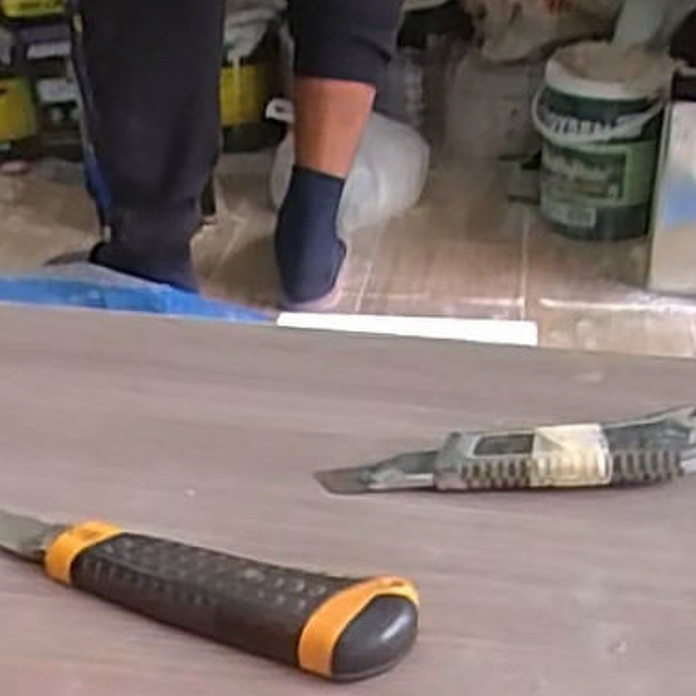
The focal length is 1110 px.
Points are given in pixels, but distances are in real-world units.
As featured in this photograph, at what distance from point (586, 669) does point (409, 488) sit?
0.116 meters

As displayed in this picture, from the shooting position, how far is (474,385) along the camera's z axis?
0.520 meters

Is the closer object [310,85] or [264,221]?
[310,85]

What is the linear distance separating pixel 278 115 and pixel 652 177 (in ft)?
1.815

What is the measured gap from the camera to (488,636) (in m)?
0.370

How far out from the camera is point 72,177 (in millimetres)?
1811

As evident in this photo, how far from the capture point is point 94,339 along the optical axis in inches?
22.56

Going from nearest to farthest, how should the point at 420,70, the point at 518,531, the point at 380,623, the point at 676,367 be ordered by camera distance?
1. the point at 380,623
2. the point at 518,531
3. the point at 676,367
4. the point at 420,70

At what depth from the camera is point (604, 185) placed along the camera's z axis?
1472 millimetres

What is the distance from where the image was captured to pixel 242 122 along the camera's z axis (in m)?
1.802

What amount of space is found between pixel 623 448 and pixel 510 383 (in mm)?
92

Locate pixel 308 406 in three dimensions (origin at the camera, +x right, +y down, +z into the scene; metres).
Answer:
(-0.018, 0.027, 0.510)

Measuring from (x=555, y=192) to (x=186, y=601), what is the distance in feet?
4.077

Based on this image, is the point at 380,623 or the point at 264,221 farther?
the point at 264,221

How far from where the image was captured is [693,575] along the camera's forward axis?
391 millimetres

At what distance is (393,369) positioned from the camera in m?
0.546

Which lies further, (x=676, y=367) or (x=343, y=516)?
(x=676, y=367)

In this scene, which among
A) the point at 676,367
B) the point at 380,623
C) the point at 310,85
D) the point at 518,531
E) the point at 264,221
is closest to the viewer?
the point at 380,623

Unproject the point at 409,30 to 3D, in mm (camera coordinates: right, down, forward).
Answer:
(97, -489, 1763)

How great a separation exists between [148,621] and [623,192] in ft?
3.952

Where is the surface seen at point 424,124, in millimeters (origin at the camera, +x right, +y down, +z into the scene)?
(129, -372, 1893)

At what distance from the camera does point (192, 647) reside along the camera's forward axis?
372 millimetres

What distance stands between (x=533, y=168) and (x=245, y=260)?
470mm
